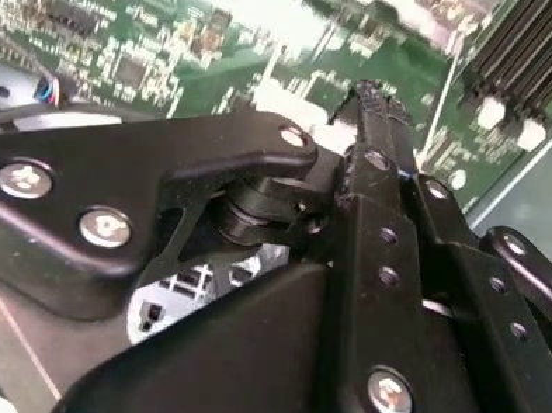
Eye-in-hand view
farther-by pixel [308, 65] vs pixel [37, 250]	5.9 in
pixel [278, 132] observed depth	4.5 in
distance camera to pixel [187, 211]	3.9 in
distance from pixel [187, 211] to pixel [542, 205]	6.6 in
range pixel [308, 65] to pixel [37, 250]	6.6 in
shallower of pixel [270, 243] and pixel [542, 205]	pixel [270, 243]
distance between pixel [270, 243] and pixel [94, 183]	1.7 in
